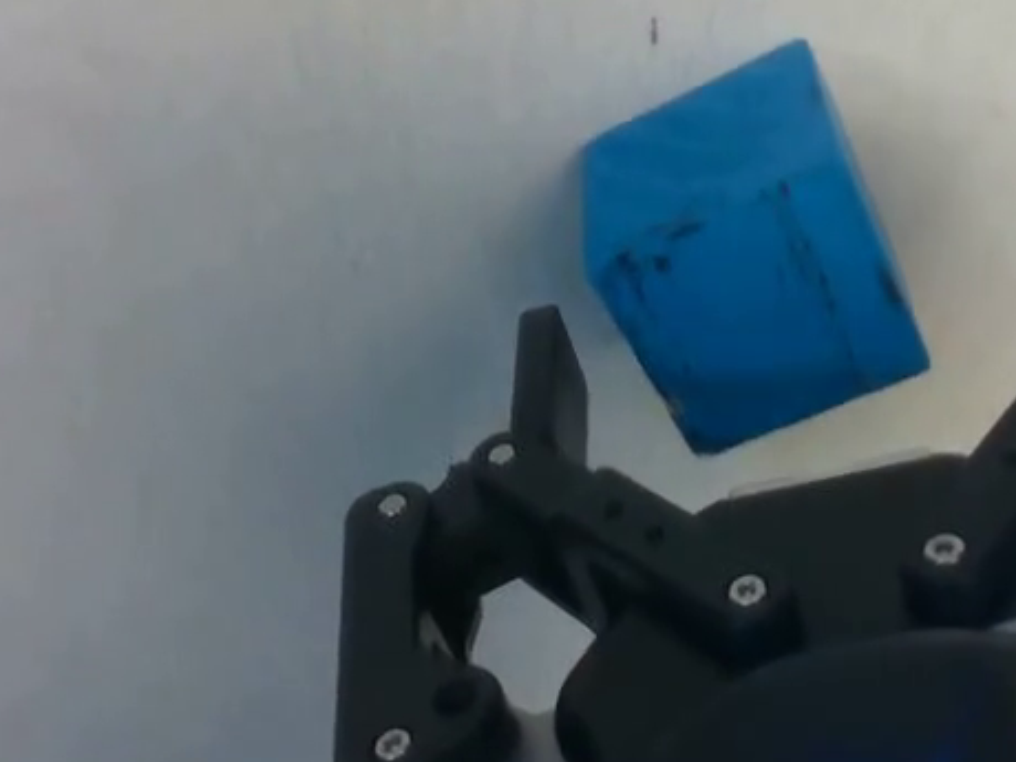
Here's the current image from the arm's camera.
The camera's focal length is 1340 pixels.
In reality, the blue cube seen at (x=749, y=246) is 1.9 inches wide.
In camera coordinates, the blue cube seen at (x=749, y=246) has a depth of 9.1 inches.
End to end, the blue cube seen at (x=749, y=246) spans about 2.7 inches.
